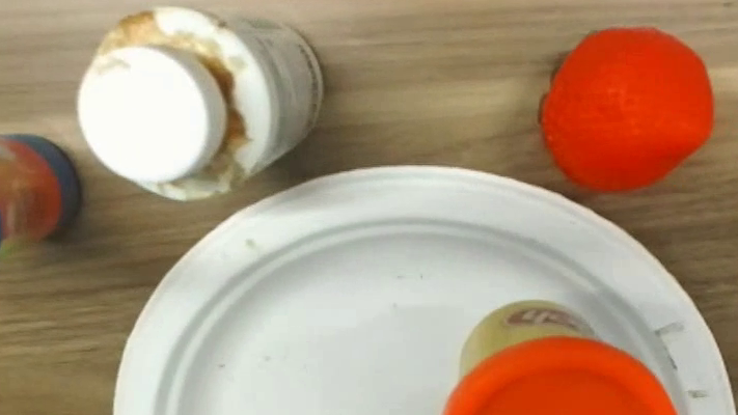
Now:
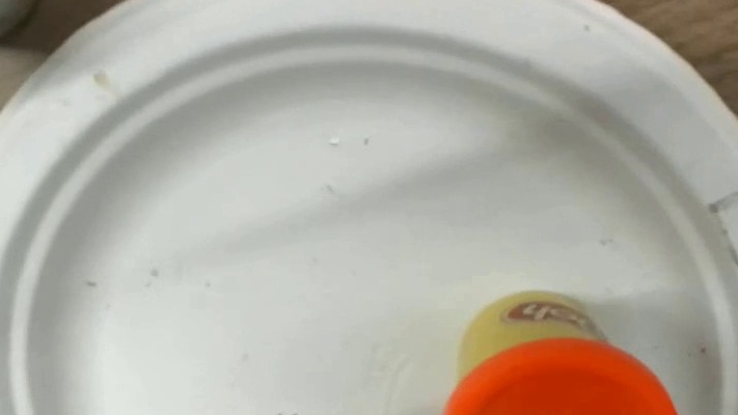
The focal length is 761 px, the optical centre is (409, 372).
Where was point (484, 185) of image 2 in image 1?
hidden
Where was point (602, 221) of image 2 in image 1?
hidden
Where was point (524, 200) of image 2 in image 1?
hidden
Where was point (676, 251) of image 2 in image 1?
[680, 395]
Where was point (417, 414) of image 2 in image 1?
out of view
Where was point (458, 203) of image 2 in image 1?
hidden
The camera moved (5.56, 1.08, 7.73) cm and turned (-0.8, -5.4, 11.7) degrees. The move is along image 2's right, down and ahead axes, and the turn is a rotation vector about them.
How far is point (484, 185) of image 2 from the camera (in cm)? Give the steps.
Same point in image 1: hidden, so can't triangulate
Depth by eye ≈ 18.0 cm
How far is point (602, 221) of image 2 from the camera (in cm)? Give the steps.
Same point in image 1: hidden, so can't triangulate
Depth by eye ≈ 18.0 cm
